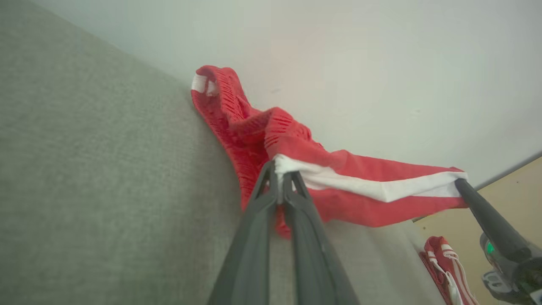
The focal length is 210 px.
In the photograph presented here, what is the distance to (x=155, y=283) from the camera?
92mm

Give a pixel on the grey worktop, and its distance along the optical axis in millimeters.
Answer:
[106, 169], 108 millimeters

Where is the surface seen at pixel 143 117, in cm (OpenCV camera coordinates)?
(-9.8, -3.2, 15.2)

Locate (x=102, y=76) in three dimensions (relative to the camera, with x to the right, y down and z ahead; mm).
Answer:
(-131, -64, 150)

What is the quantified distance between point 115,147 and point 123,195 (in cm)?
3.4

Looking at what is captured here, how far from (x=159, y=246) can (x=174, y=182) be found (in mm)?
43

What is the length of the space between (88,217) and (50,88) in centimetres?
8.8

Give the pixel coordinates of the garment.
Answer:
[351,199]

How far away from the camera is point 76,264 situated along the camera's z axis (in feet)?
0.251

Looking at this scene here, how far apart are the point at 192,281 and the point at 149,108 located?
0.445 ft

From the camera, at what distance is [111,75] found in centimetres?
15.8

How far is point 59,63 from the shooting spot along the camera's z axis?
129 millimetres

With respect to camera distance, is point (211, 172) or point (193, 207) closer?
point (193, 207)

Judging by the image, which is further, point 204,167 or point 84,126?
point 204,167

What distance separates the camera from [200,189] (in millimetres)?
146

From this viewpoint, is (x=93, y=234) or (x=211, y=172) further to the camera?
(x=211, y=172)

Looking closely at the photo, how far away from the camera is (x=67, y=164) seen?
0.316 ft

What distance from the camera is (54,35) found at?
0.462 ft

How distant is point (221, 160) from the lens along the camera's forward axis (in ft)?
0.609

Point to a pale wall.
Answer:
(381,64)
